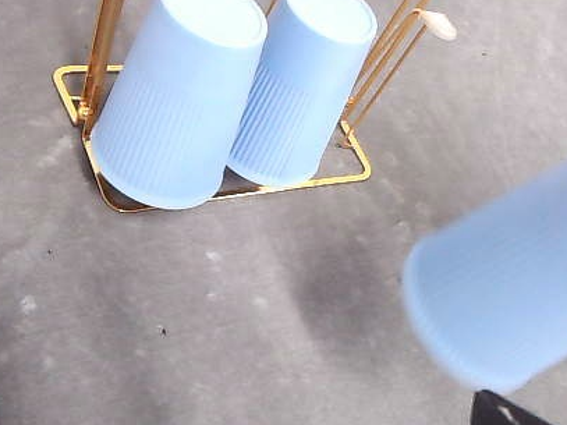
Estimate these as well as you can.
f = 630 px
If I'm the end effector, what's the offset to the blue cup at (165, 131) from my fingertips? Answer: Left 38 mm, then up 19 mm, then forward 230 mm
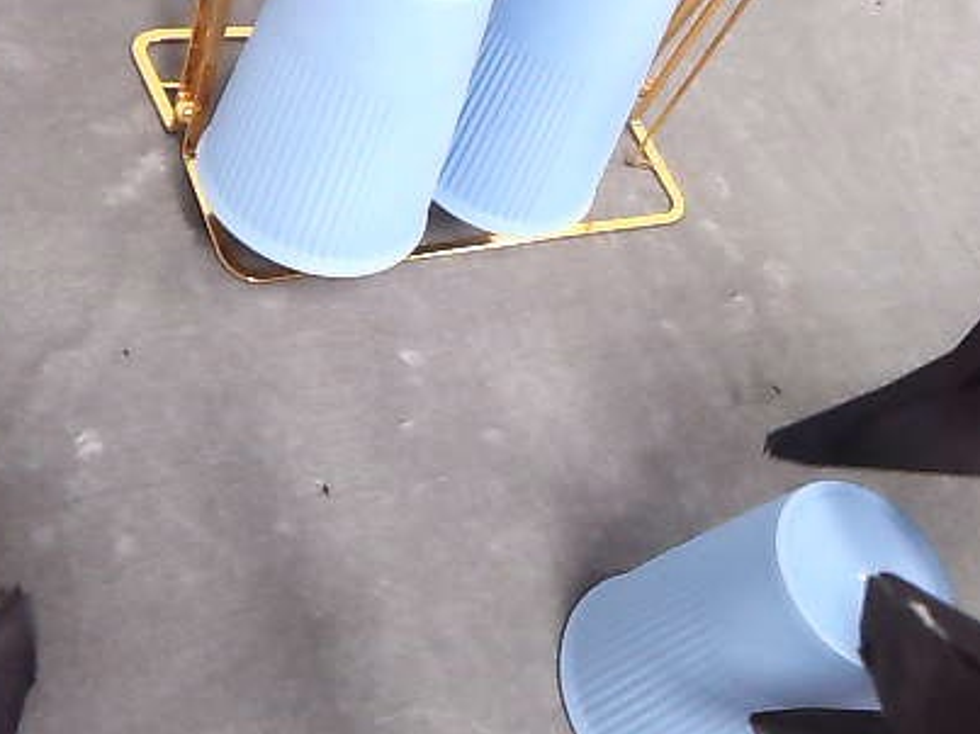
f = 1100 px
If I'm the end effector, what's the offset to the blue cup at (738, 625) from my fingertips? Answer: Right 77 mm, then down 104 mm, then forward 150 mm
